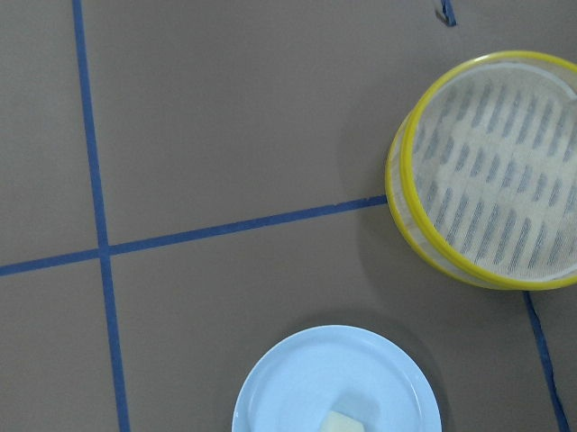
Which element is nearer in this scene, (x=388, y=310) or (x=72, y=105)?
(x=388, y=310)

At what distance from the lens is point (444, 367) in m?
0.401

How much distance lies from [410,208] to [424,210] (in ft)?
0.123

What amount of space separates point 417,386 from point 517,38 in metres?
0.383

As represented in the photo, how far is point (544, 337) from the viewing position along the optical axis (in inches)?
15.94

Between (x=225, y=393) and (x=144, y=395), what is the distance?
7.7 centimetres

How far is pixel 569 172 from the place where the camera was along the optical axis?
40.6 centimetres

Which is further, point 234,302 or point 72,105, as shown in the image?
point 72,105

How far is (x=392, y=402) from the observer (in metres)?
0.392

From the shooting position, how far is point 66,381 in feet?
1.310

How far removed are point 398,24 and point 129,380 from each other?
462 millimetres

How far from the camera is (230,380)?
0.400 meters

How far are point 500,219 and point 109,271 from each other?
38.4cm

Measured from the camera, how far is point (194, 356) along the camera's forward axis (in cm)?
40.3

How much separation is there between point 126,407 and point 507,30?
0.555m

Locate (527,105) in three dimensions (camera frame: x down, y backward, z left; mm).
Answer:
(-112, -417, -239)

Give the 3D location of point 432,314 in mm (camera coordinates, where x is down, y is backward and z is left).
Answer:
(95, -409, -141)

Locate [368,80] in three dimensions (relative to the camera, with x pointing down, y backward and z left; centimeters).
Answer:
(-14.7, -44.8, -8.5)

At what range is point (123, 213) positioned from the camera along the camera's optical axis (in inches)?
16.73

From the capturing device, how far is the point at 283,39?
45.5 cm
